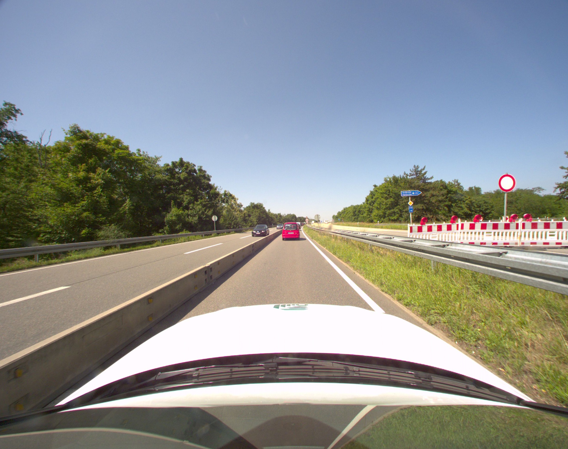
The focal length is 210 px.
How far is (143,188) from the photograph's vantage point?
3444 centimetres

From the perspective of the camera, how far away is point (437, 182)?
48654 millimetres

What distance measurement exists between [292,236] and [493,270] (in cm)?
1601

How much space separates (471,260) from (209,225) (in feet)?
112

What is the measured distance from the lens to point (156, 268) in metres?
7.58

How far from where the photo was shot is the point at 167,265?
322 inches

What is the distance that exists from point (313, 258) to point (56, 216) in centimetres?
1666

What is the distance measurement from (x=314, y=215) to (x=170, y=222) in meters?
18.8

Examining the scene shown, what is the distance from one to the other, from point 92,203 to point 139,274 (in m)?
13.5

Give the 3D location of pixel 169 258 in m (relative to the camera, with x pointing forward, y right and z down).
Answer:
(9.98, -5.58, 1.64)

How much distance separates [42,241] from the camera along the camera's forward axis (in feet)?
46.6

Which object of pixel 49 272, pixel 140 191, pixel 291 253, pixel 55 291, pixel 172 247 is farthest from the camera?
pixel 140 191

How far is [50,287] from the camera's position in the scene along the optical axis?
5.42 metres

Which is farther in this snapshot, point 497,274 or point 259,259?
point 259,259

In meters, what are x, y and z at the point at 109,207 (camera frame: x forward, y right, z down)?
(17.73, -14.93, -1.32)

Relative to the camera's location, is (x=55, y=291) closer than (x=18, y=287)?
Yes

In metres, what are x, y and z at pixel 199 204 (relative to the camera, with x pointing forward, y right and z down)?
(32.51, -13.48, -2.80)

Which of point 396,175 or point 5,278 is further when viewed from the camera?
point 396,175

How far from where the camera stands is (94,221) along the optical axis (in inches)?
622

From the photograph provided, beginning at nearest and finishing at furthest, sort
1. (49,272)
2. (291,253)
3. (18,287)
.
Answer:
(18,287) → (49,272) → (291,253)

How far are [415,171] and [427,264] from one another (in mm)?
44586

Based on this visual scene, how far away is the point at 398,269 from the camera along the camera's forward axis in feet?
17.3

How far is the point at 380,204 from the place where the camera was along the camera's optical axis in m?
47.7
